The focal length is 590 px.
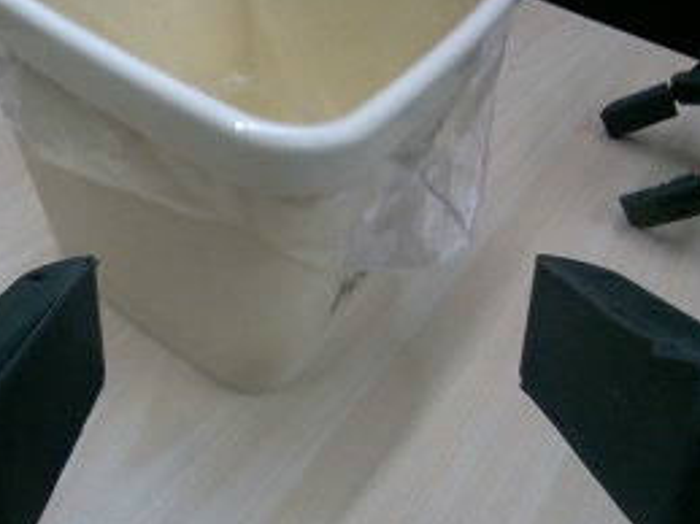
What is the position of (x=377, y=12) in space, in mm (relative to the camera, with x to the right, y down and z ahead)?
(11, -113, 266)

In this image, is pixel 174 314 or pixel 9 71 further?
pixel 174 314

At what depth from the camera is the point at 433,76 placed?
16.9cm

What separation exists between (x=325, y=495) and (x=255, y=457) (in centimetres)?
3.2

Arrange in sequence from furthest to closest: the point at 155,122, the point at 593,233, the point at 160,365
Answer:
the point at 593,233, the point at 160,365, the point at 155,122

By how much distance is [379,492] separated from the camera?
0.784 feet

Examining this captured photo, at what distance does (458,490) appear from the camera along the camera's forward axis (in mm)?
246

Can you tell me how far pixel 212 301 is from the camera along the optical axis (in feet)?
0.682

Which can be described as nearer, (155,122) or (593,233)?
(155,122)

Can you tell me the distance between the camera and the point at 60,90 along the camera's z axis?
161 millimetres

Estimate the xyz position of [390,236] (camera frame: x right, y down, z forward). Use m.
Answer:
(0.013, -0.009, 0.199)

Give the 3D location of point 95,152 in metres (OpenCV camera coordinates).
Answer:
(-0.077, -0.033, 0.168)

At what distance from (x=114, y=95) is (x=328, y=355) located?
0.162 m

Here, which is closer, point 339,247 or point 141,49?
point 339,247

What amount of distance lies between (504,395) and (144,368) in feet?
0.533

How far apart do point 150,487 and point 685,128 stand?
42.5 cm

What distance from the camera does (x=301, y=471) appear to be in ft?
0.780

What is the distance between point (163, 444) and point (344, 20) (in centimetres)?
20.7

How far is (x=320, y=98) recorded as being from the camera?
0.312m

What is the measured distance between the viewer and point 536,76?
18.14 inches

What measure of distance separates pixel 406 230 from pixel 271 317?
0.183 feet

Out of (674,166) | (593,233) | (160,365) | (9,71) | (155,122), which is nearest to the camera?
(155,122)

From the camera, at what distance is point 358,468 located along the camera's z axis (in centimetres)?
24.4
